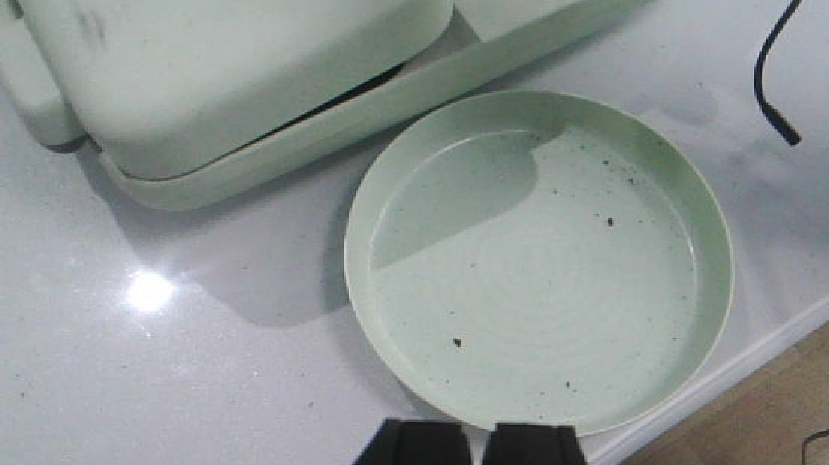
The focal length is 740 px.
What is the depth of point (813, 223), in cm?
39.3
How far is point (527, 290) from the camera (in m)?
0.365
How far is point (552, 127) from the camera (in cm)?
40.0
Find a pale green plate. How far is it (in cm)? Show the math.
Position in the image: (540, 251)
Edges: (347, 249), (730, 272)
Apparent size = sqrt((730 - 347)^2 + (272 - 249)^2) = 384 px
Real size: about 18.6 cm
Distance = focal length * real size / apparent size = 740 * 18.6 / 384 = 35.8 cm
